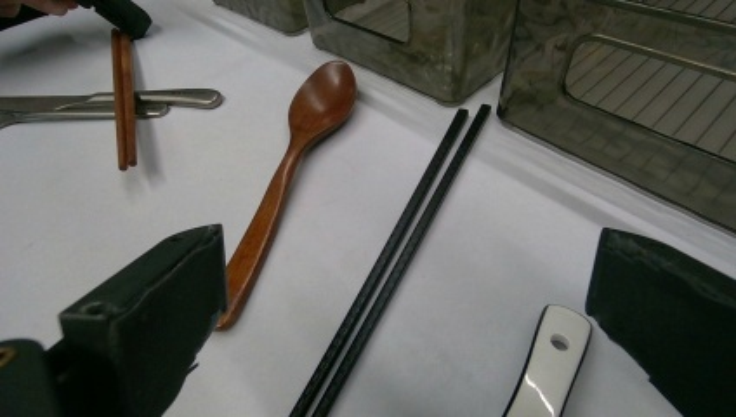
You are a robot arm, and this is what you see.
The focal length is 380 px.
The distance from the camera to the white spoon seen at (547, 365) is 13 cm.
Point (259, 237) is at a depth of 18 cm.
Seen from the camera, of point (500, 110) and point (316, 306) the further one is point (500, 110).
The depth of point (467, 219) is 18 cm.
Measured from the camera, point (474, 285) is 16 cm away.
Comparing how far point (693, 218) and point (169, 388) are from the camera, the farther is point (693, 218).
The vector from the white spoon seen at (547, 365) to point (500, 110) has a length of 14 cm.
